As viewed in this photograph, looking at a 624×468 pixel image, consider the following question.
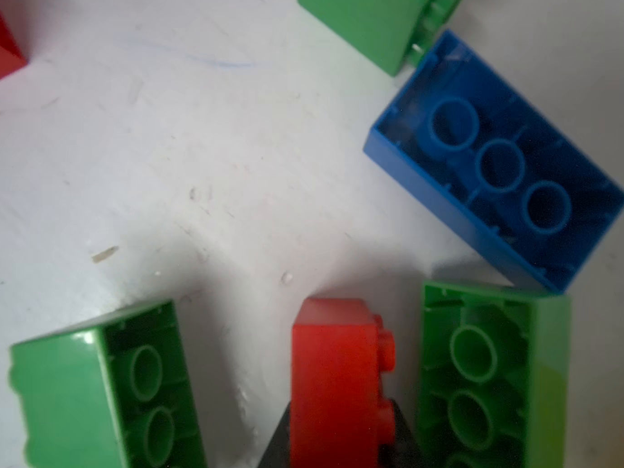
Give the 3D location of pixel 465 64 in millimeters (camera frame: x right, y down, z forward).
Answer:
(40, -41, 76)

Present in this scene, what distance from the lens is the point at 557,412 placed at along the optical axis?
63 mm

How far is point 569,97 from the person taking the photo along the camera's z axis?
96mm

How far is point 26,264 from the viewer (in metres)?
0.102

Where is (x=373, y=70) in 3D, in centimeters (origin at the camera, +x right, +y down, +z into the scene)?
(2.0, -4.9, 9.9)

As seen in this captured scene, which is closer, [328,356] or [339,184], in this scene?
[328,356]

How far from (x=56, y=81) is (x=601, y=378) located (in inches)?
7.82

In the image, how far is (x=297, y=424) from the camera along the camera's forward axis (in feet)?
0.222

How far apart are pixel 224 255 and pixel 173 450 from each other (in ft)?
0.175

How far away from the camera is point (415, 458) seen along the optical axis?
0.067 m

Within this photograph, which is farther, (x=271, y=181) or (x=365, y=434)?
(x=271, y=181)

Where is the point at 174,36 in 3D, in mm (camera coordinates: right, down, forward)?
(-42, -57, 102)

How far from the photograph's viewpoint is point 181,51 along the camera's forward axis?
0.333 ft

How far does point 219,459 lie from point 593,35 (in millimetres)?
181

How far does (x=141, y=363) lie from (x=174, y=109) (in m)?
0.070

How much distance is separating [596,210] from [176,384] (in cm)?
12.7

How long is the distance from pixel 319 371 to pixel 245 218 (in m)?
0.051

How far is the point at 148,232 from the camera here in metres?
0.101

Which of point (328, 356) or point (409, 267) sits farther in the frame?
point (409, 267)

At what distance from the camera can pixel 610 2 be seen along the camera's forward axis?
0.096m

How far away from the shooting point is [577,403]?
0.094 m
